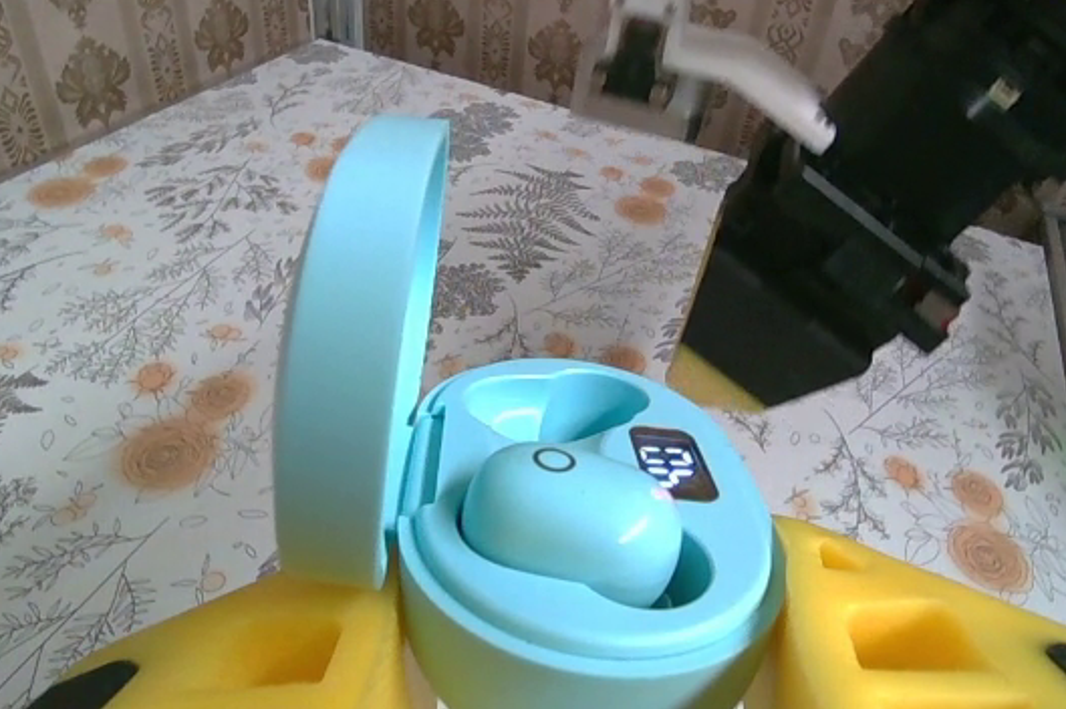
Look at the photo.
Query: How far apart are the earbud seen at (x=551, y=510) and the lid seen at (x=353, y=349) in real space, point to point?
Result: 2.5 cm
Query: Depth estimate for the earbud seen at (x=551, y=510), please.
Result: 7.0 cm
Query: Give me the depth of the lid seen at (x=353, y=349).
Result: 5.6 cm
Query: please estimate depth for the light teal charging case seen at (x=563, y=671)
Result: 6.2 cm
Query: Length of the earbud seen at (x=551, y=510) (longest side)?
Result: 2.0 cm
